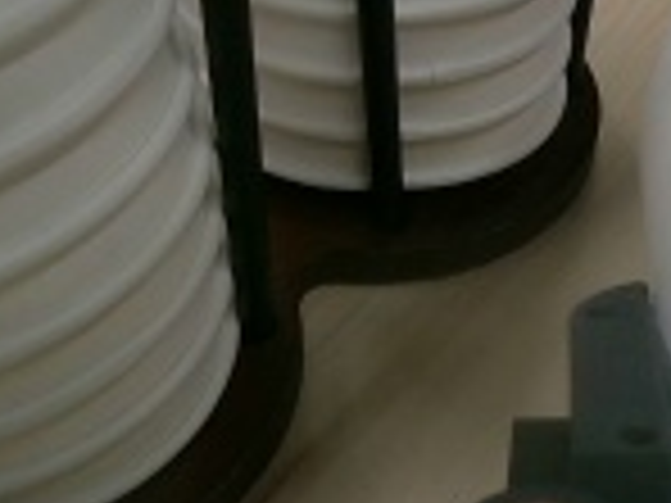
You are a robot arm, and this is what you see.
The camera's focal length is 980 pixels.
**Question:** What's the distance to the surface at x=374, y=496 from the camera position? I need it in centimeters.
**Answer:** Roughly 18.1 centimeters

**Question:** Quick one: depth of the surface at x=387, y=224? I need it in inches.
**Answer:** Roughly 8.2 inches

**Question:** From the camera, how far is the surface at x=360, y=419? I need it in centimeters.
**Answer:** Roughly 19.3 centimeters

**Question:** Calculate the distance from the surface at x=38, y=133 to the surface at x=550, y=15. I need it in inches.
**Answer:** Roughly 4.4 inches

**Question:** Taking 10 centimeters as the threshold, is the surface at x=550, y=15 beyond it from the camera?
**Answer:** Yes

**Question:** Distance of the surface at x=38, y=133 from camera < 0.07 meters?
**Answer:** No

